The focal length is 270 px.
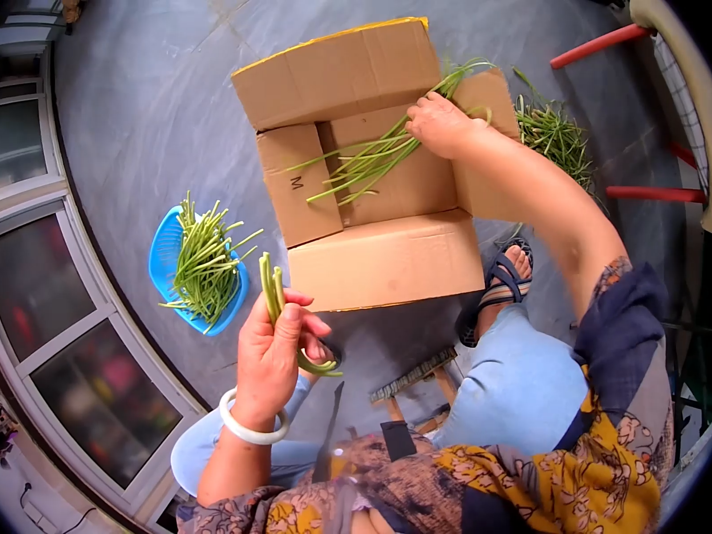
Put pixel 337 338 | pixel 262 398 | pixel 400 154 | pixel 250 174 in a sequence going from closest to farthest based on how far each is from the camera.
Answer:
pixel 262 398, pixel 400 154, pixel 250 174, pixel 337 338

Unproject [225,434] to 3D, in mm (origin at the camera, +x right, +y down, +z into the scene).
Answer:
(-127, 171, 214)

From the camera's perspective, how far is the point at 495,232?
1.688ft

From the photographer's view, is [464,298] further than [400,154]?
Yes

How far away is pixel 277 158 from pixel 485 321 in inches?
19.27

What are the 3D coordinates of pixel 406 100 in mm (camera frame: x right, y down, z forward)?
(90, -279, 394)

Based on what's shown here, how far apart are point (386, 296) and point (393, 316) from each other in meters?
0.193

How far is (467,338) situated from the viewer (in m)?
0.588

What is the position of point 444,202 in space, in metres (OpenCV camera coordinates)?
(0.175, -0.124, 0.508)

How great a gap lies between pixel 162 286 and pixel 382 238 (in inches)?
22.91

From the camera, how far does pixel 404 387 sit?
652 mm

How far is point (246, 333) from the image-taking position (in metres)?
0.227

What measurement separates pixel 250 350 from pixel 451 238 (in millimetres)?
348

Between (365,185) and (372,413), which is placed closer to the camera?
(365,185)

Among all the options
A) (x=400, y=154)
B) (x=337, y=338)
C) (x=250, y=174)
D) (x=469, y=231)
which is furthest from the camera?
(x=337, y=338)

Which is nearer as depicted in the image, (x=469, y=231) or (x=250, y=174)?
(x=469, y=231)

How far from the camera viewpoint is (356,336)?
659 mm

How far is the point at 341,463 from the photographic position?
0.834 ft

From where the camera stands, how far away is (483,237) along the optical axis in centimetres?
52.0

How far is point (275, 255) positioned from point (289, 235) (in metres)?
0.149

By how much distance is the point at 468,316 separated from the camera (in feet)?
1.905

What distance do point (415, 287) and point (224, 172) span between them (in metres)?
0.490

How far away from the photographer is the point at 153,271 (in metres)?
0.571
